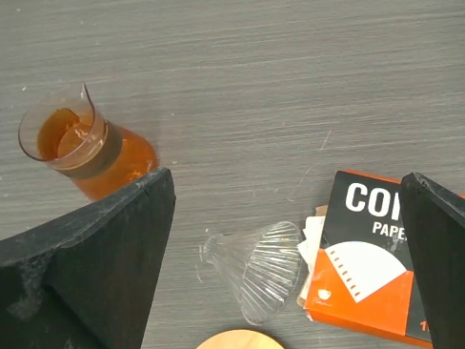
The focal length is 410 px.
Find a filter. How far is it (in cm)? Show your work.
Pixel: (255, 258)
Edges: (248, 234), (265, 322)
Span in pixels = sqrt((265 - 248)^2 + (322 - 234)^2) = 90 px
Real span ≈ 8.7 cm
Distance = focal length * real span / span in pixels = 410 * 8.7 / 90 = 39.6 cm
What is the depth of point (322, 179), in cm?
46.1
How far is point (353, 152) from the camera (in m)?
0.471
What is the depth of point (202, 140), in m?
0.492
